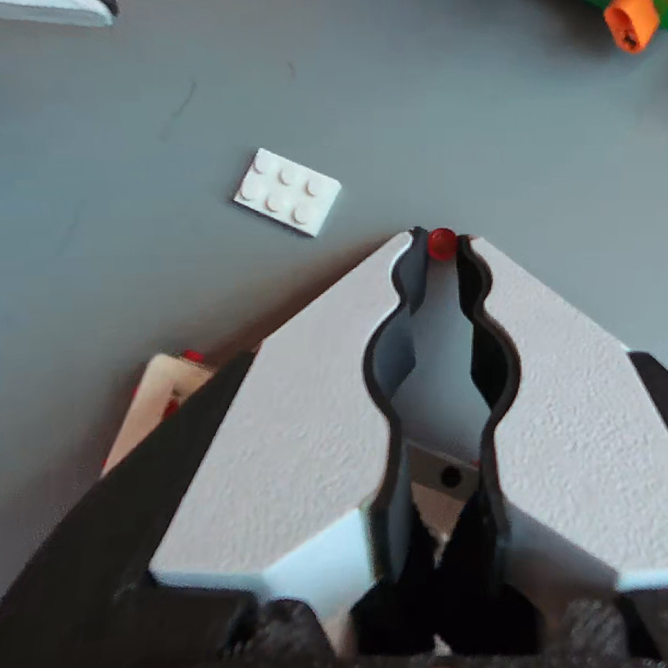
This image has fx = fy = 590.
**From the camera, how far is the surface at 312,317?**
approx. 106 mm

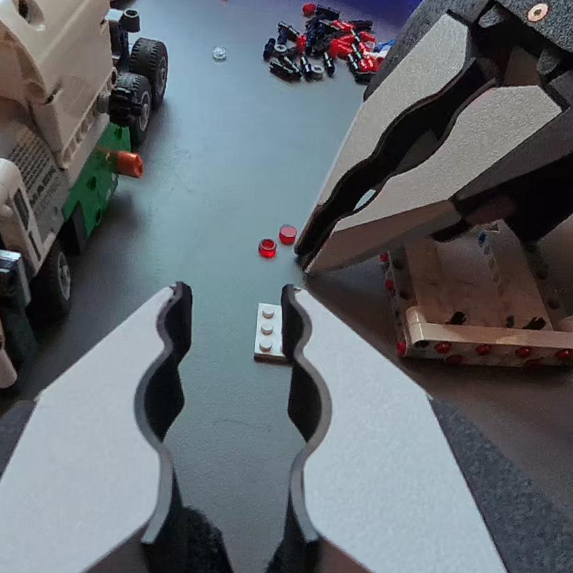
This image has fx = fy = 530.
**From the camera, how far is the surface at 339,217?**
approx. 229 mm

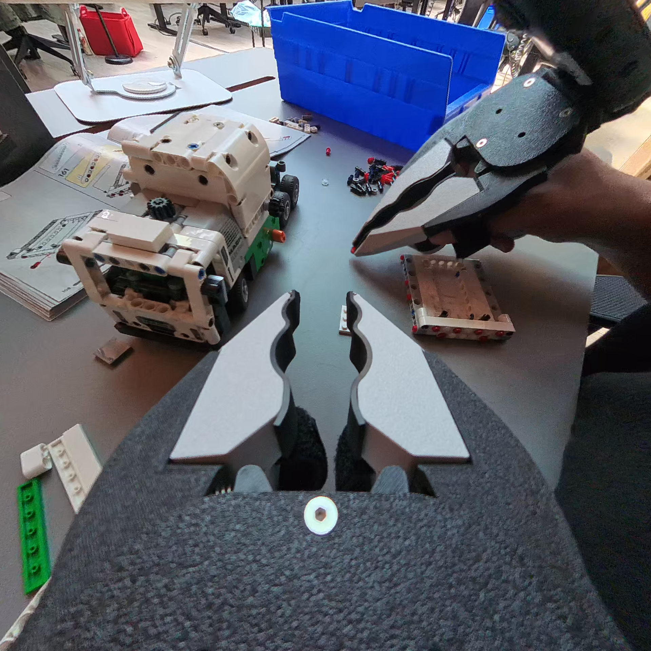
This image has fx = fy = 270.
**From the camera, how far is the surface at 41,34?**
approx. 2628 mm

